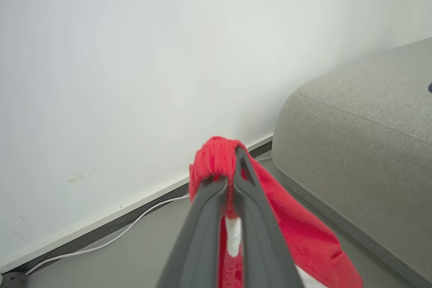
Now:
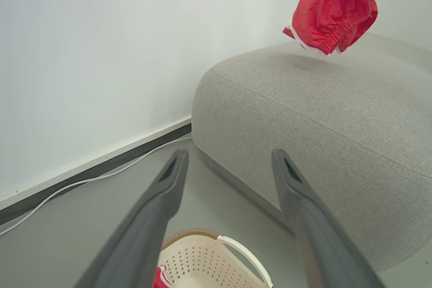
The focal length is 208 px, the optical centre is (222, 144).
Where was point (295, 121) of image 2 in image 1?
[412, 148]
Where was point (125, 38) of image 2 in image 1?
[215, 68]
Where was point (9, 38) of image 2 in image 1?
[127, 77]
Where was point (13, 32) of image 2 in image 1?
[131, 71]
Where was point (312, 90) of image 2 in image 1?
[429, 111]
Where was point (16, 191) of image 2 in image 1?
[120, 207]
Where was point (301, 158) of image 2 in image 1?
[423, 191]
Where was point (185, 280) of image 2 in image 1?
out of view
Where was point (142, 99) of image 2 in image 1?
[224, 123]
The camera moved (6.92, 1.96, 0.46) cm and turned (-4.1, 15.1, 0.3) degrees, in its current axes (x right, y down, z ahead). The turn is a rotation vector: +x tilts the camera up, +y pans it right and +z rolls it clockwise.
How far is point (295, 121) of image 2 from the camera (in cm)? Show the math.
In image 1: (412, 148)
Lens distortion: too large to triangulate
Depth ≈ 34.8 cm
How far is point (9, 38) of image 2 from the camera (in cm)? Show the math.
In image 1: (127, 77)
Lens distortion: too large to triangulate
Depth ≈ 30.0 cm
